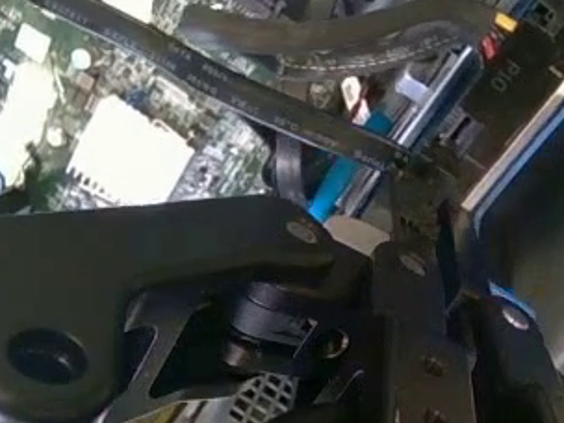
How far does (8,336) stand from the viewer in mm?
73

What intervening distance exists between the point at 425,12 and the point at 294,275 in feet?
0.228

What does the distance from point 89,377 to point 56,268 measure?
16 millimetres

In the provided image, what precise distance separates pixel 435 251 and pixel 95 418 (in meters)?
0.073

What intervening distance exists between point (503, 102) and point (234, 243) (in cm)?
8.1

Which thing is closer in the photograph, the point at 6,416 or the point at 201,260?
the point at 6,416

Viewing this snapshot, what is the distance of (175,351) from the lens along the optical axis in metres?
0.104

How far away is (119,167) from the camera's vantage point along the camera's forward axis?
33.9 centimetres

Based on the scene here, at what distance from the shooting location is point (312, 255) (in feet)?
0.350

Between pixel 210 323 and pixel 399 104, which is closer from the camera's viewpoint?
pixel 210 323

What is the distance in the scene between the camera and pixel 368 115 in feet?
0.806

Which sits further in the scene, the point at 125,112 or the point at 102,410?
the point at 125,112

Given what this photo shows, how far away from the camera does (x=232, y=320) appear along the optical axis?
4.21 inches

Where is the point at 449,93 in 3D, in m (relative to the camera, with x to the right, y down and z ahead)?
(0.039, -0.027, 0.169)

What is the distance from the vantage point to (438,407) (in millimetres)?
83

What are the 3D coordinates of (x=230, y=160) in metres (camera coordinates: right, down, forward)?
(-0.021, -0.022, 0.332)

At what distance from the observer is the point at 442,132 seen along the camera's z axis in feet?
0.558

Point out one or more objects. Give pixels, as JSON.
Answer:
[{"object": "thin black wire", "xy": [230, 73]}]
